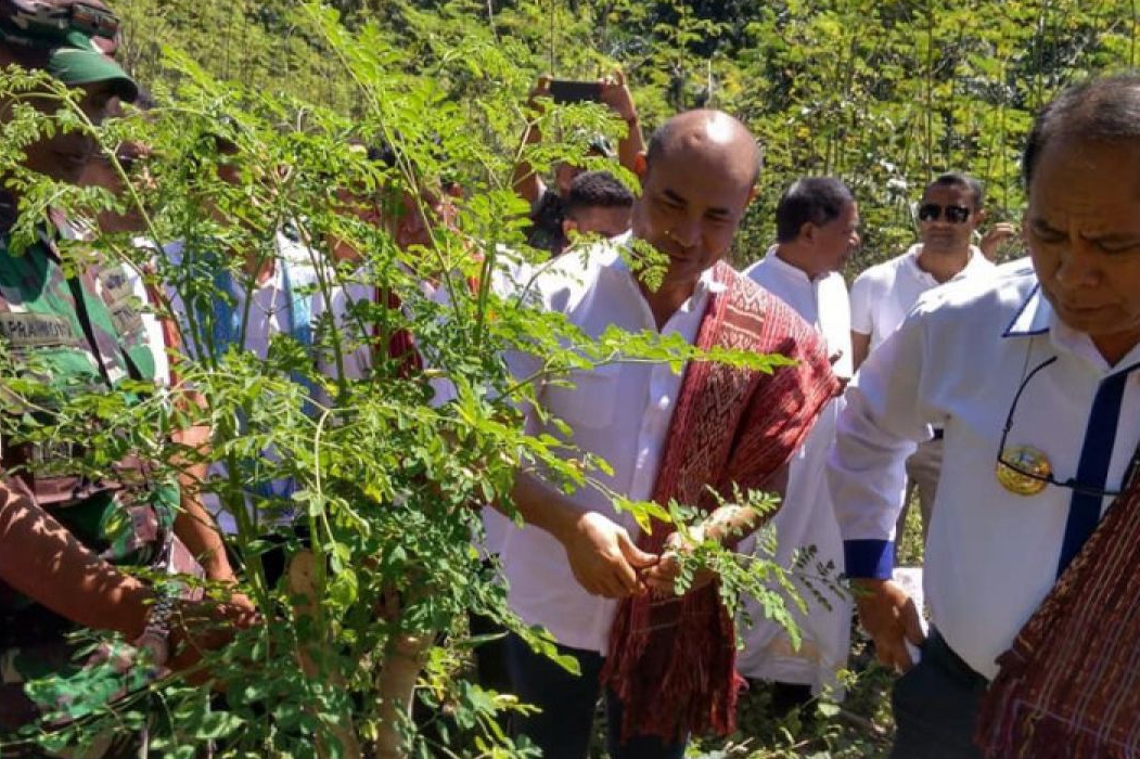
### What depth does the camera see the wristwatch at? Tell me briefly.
It's about 1.77 m away.

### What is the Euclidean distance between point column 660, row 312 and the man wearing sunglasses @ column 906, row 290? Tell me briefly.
Estimated: 2.14 m.

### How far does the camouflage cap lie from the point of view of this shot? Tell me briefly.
About 2.06 m from the camera.

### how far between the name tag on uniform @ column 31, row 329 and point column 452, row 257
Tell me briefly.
I get 0.64 m.

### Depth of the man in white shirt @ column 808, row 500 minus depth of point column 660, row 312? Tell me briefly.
The man in white shirt @ column 808, row 500 is 1.21 m farther back.

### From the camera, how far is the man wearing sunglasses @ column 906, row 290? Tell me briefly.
Around 4.47 m.

